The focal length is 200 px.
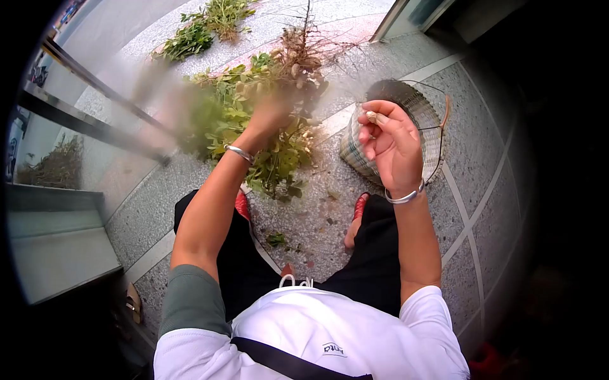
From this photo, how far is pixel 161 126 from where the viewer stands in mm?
658

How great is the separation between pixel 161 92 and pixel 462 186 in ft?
5.659

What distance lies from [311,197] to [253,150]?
484mm

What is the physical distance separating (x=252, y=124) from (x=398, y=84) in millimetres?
565

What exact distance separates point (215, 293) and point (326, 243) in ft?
1.974

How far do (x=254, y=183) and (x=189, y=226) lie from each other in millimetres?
265

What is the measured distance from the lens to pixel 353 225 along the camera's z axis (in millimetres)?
726

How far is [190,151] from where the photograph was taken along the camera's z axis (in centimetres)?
70.8

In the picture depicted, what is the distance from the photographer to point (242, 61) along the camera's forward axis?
75.5cm

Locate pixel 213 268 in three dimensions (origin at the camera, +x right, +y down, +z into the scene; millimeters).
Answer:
(-133, 120, 250)

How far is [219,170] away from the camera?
26.7cm

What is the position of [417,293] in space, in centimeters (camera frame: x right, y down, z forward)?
(19.1, 17.6, 24.9)

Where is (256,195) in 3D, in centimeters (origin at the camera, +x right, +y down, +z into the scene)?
(-18.0, 2.8, 74.3)

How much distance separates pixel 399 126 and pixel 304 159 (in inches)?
11.24

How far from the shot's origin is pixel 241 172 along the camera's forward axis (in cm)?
29.6

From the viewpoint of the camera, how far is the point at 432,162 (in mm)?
615

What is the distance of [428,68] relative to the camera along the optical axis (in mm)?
915

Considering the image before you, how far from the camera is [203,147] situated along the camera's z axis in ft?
2.380
